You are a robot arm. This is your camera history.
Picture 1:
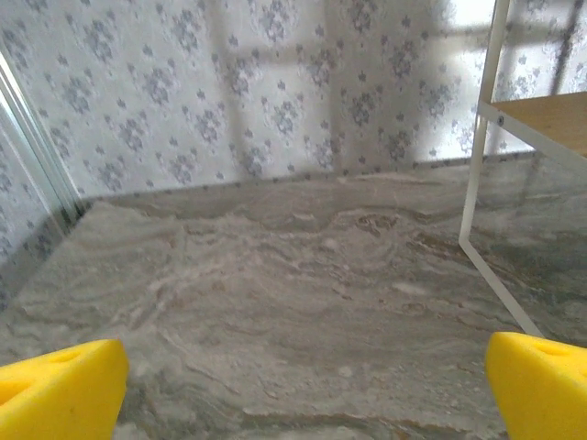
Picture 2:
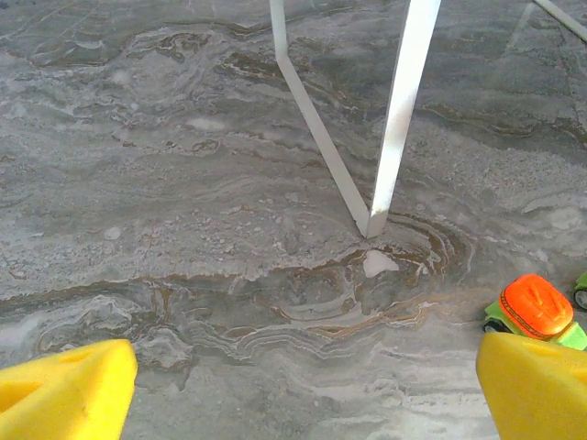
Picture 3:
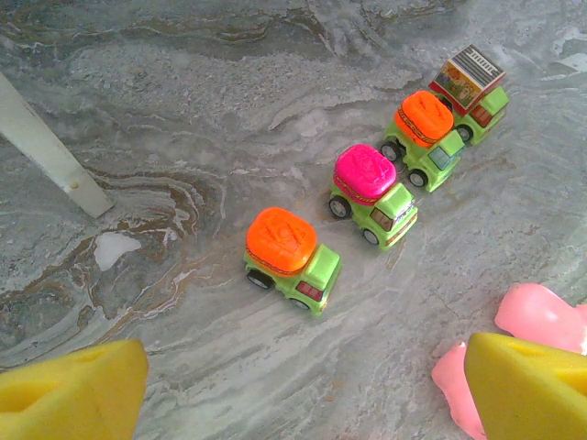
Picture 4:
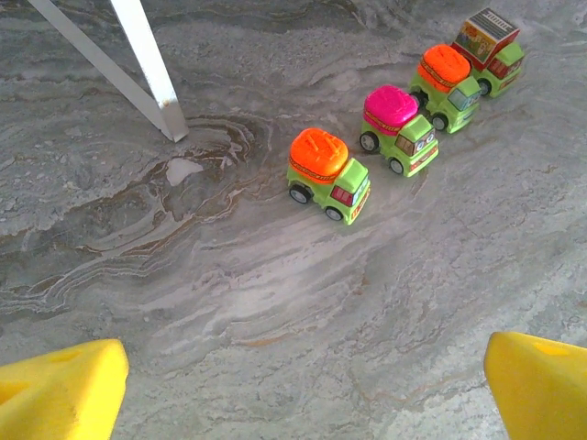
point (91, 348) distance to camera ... 8.3 cm
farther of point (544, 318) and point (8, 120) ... point (8, 120)
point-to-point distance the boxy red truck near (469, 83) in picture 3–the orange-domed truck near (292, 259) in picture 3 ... 15.2 cm
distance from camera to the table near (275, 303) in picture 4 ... 19.0 cm
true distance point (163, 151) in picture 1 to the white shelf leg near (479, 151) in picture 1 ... 44.4 cm
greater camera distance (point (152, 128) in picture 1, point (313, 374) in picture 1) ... point (152, 128) in picture 1
